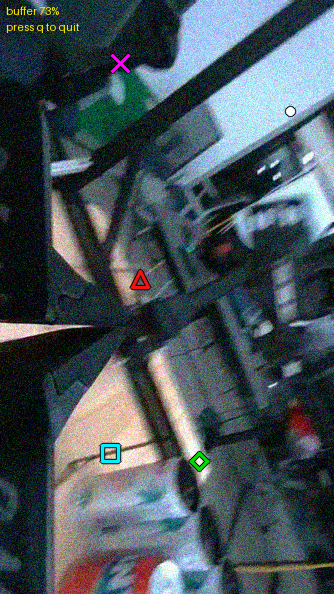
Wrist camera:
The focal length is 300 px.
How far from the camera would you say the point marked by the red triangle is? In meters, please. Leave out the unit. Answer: 2.684
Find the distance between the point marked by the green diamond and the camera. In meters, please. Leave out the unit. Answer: 0.757
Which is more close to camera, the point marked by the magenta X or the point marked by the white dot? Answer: point marked by the magenta X
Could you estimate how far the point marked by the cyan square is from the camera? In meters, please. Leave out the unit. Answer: 0.477
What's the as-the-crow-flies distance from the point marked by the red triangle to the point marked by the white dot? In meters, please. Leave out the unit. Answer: 2.394
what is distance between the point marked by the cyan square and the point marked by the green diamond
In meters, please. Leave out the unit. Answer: 0.367
